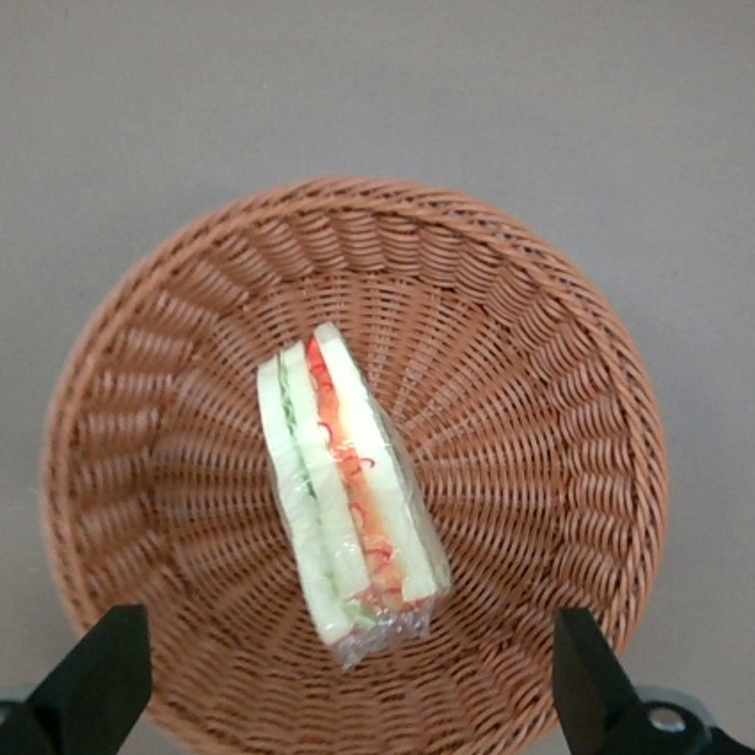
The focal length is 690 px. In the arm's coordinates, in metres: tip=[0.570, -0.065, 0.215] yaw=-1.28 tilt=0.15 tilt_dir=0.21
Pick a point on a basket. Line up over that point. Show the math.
Basket: at (174, 336)
Spot straight below the gripper: (371, 533)
Gap right in the image ≈ -0.101 m
Gap up in the image ≈ 0.081 m
Image right, in the arm's axes = (cos(yaw), sin(yaw)) = (cos(-1.28), sin(-1.28)) = (0.287, -0.958)
Image up, in the arm's axes = (-sin(yaw), cos(yaw)) = (0.958, 0.287)
Move = gap right × image right + gap up × image up = -0.101 × (0.287, -0.958) + 0.081 × (0.958, 0.287) = (0.049, 0.120) m
Target = tip + move = (0.570, -0.065) + (0.049, 0.120) = (0.619, 0.055) m
Distance to move = √(0.049² + 0.120²) = 0.130 m
Lined up already (within 0.02 m)? 0.130 ≥ 0.02, so no
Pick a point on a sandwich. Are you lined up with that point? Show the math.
Sandwich: at (347, 498)
Spot straight below the gripper: (371, 533)
Gap right in the image ≈ -0.010 m
Gap up in the image ≈ 0.011 m
Image right, in the arm's axes = (cos(yaw), sin(yaw)) = (cos(-1.28), sin(-1.28)) = (0.287, -0.958)
Image up, in the arm's axes = (-sin(yaw), cos(yaw)) = (0.958, 0.287)
Move = gap right × image right + gap up × image up = -0.010 × (0.287, -0.958) + 0.011 × (0.958, 0.287) = (0.008, 0.013) m
Target = tip + move = (0.570, -0.065) + (0.008, 0.013) = (0.578, -0.052) m
Distance to move = √(0.008² + 0.013²) = 0.015 m
Lined up (within 0.02 m)? 0.015 < 0.02, so yes
